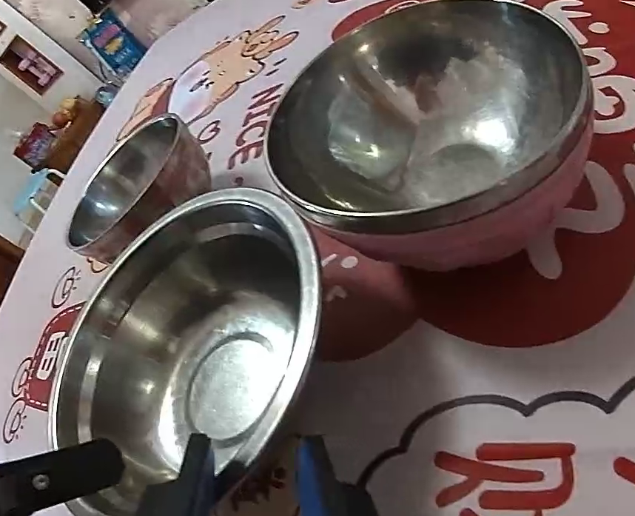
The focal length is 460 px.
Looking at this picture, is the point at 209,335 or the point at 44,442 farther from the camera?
the point at 44,442

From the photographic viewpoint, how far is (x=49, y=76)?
85.67 inches

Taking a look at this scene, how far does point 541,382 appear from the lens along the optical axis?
0.429ft

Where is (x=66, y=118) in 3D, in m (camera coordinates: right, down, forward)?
(-1.339, -0.828, 2.147)

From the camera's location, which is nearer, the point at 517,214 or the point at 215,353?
the point at 517,214

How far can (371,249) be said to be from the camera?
0.135 metres

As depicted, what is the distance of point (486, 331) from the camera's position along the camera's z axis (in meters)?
0.151

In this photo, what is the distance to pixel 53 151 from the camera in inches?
82.40

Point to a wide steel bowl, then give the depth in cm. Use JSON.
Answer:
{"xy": [194, 337], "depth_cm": 21.6}

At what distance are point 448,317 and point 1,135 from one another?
12.896 ft

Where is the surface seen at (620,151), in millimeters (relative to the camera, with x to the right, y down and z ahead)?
(130, -50, 159)

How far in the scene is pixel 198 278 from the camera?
8.43 inches

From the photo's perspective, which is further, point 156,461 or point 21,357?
point 21,357

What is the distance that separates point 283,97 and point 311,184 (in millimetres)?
50

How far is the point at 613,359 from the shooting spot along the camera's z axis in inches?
4.78

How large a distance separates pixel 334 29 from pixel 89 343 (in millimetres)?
316

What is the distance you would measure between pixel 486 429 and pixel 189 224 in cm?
15.4

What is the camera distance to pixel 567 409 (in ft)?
0.398
